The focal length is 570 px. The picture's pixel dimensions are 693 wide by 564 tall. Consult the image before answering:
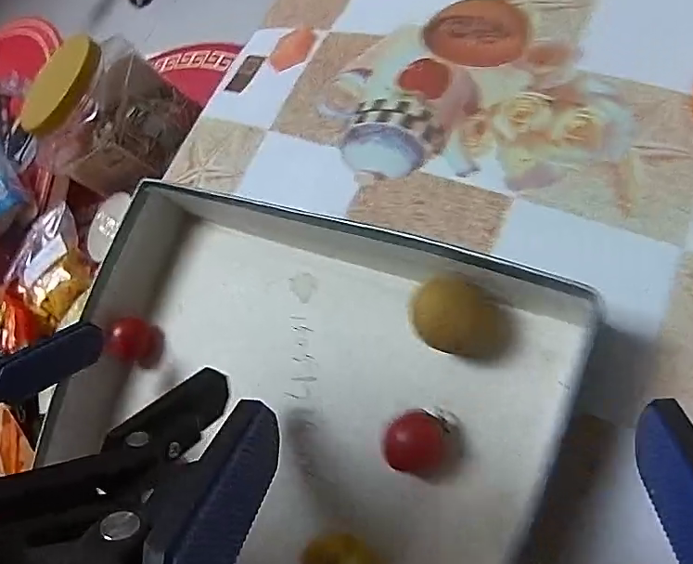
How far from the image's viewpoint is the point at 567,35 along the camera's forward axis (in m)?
0.214

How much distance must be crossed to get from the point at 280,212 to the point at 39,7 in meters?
2.852

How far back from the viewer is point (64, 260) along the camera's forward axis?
53.1cm

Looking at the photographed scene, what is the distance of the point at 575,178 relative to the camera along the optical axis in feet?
0.634

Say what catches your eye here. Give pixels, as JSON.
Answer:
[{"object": "shallow white tray", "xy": [568, 370]}]

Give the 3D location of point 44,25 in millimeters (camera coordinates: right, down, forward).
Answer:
(-582, -452, 873)

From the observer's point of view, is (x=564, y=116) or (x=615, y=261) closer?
(x=615, y=261)

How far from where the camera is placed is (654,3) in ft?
0.651

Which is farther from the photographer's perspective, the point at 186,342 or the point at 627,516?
the point at 186,342

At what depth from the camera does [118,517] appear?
0.283 feet

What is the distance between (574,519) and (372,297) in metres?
0.107

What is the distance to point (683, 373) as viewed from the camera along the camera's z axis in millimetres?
154

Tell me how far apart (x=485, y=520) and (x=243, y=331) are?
124 mm

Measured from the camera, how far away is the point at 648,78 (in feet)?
0.624

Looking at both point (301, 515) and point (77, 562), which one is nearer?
point (77, 562)

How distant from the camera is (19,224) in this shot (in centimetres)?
59.6

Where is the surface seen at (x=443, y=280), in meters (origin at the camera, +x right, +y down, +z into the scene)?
(0.031, -0.001, 0.178)

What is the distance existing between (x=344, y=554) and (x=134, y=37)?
1.751m
